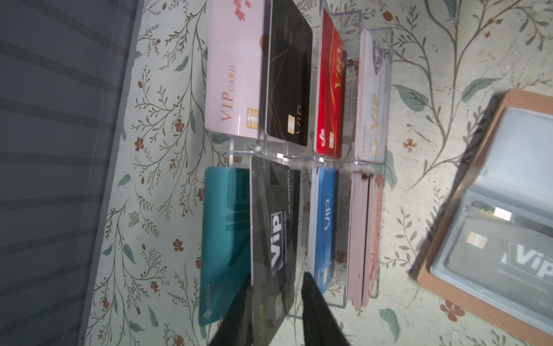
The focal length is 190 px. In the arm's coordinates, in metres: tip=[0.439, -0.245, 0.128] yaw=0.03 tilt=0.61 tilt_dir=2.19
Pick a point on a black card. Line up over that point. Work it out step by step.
Black card: at (275, 221)
Spot straight below the gripper: (277, 281)
Offset right in the picture ≈ -0.004 m
Offset up in the picture ≈ 0.026 m
Picture right, in the arm's axes = (cos(yaw), sin(yaw)) = (cos(0.03), sin(0.03)) = (1.000, 0.030)
Picture up, in the arm's axes = (-sin(yaw), cos(yaw)) = (-0.030, 1.000)
Move = offset right · picture right + offset up · picture up = -0.004 · (1.000, 0.030) + 0.026 · (-0.030, 1.000) = (-0.005, 0.026) m
New position = tip + move = (0.439, -0.245) + (-0.005, 0.026) = (0.434, -0.219) m
Distance to move = √((-0.005)² + 0.026²) = 0.026 m
Lined up already (within 0.02 m)? 0.026 ≥ 0.02, so no
